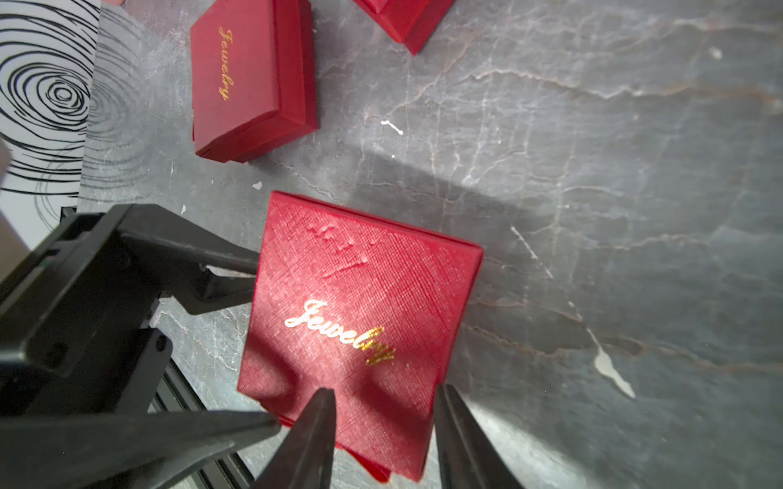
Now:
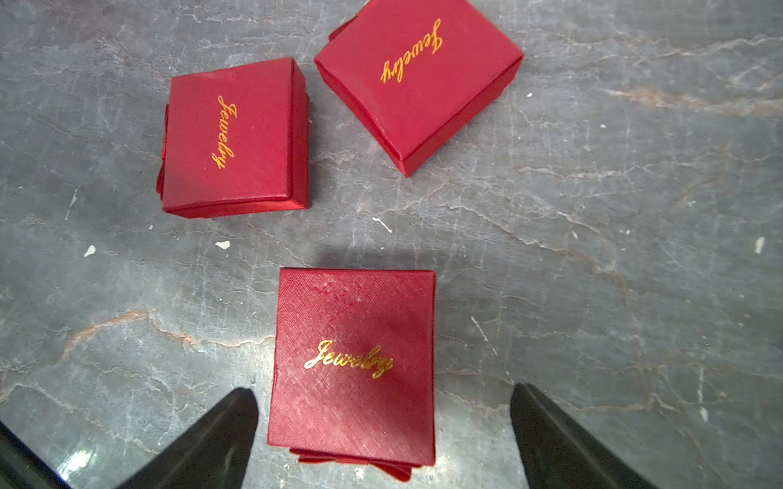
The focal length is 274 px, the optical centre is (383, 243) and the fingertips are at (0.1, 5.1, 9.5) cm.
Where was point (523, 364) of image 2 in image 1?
[598, 291]
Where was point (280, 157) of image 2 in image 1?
[266, 70]
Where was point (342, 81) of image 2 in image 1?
out of view
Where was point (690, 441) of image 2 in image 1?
out of view
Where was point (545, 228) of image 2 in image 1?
[645, 60]
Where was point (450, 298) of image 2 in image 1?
[479, 204]
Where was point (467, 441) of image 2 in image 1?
[508, 393]
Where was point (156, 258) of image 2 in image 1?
[218, 207]
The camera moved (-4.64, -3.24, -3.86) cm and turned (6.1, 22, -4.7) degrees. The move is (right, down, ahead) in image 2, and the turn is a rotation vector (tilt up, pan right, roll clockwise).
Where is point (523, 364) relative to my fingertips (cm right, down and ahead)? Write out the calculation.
Same point in image 1: (598, 291)
Lens distortion: small
Without the rotation = (598, 291) rotated by (-6.1, -22, 4.7) degrees = (461, 321)
Disparity in x = 461 - 523 = -62 px
Pixels from centre = 461 - 383 = 78 px
Depth = (focal length · move right - pixels from centre · move ahead) / disparity = (274 · (-4.64) - 78 · (-3.86)) / (-62) = (-1271.36 - (-301.08)) / (-62) = -970.28 / (-62) = 15.6 cm
Right of the camera ≈ 8.0 cm
Down from the camera ≈ 6.4 cm
Offset = (right, down, depth) - fingertips = (8.0, 6.4, 15.6) - (0.1, 5.1, 9.5) = (7.9, 1.3, 6.1) cm
If I closed now, would that point be between the fingertips? no
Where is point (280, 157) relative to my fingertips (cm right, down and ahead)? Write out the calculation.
Same point in image 1: (266, 70)
Lens distortion: small
Without the rotation = (266, 70) rotated by (-6.1, -22, 4.7) degrees = (143, 54)
Disparity in x = 143 - 280 = -137 px
Pixels from centre = 143 - 383 = -240 px
Depth = (focal length · move right - pixels from centre · move ahead) / disparity = (274 · (-4.64) - (-240) · (-3.86)) / (-137) = (-1271.36 - 926.4) / (-137) = -2197.76 / (-137) = 16.0 cm
Right of the camera ≈ -6.1 cm
Down from the camera ≈ -4.7 cm
Offset = (right, down, depth) - fingertips = (-6.1, -4.7, 16.0) - (0.1, 5.1, 9.5) = (-6.2, -9.8, 6.5) cm
If I closed now, would that point be between the fingertips? no
